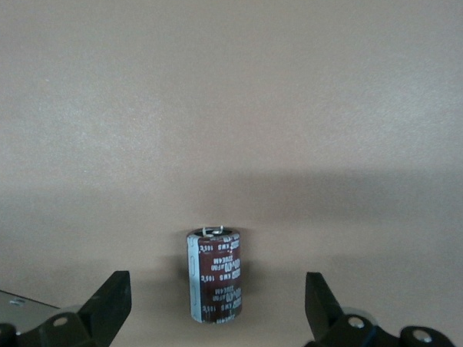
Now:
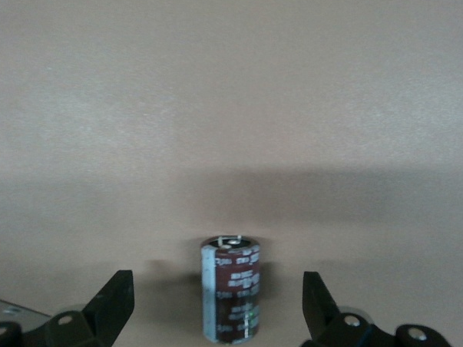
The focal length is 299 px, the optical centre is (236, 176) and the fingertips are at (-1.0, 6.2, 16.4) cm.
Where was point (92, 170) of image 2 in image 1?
[88, 170]
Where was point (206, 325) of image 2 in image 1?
[192, 307]
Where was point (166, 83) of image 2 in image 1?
[152, 90]
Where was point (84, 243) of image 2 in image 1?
[81, 238]
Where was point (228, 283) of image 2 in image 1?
[211, 268]
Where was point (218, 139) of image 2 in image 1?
[201, 139]
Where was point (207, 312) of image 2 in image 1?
[193, 295]
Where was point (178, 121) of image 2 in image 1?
[164, 124]
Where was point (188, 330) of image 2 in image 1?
[177, 312]
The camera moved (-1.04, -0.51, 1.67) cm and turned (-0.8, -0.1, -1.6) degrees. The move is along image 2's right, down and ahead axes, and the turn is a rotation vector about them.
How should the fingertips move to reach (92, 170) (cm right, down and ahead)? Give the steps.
Same point in image 1: (88, 170)
Lens distortion: small
Corrected for the turn = (88, 170) rotated by (0.8, 0.1, 1.6) degrees = (89, 162)
Parallax in y = 162 − 170 = -8 px, too small to triangulate
Estimated depth ≈ 16.4 cm
Right of the camera = (x − centre x) × depth / focal length = (92 − 236) × 16.4 / 299 = -7.9 cm
Down from the camera = (y − centre y) × depth / focal length = (170 − 176) × 16.4 / 299 = -0.3 cm
Offset = (right, down, depth) − fingertips = (-7.9, -0.3, 16.4) − (-1.0, 6.2, 16.4) = (-6.9, -6.5, 0.0) cm
Would the fingertips close on that exact spot? no
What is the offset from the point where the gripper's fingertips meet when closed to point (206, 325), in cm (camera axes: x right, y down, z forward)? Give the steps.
Same point in image 1: (192, 307)
Lens distortion: small
Corrected for the turn = (192, 307) rotated by (0.8, 0.1, 1.6) degrees = (189, 301)
Parallax in y = 301 − 325 = -24 px
Pixels from centre = 301 − 176 = 125 px
Depth = (focal length × move down − pixels from centre × move ahead) / parallax = (299 × (-0.51) − 125 × 1.67) / (-24) = (-152.49 − 208.75) / (-24) = -361.24 / (-24) = 15.1 cm
Right of the camera = (x − centre x) × depth / focal length = (206 − 236) × 15.1 / 299 = -1.5 cm
Down from the camera = (y − centre y) × depth / focal length = (325 − 176) × 15.1 / 299 = 7.5 cm
Offset = (right, down, depth) − fingertips = (-1.5, 7.5, 15.1) − (-1.0, 6.2, 16.4) = (-0.5, 1.3, -1.3) cm
Would the fingertips close on that exact spot? maybe
